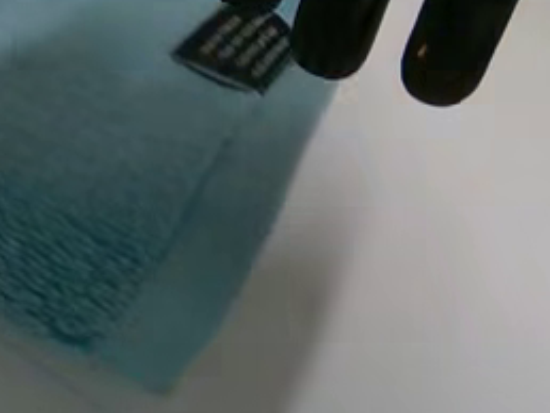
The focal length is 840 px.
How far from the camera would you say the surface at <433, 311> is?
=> 9.2 inches.
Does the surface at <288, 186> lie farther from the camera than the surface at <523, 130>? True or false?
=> False.
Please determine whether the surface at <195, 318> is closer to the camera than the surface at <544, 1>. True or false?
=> True.
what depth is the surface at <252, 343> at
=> 7.5 inches.
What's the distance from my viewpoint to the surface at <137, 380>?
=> 6.6 inches.
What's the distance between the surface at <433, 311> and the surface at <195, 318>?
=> 3.0 inches.
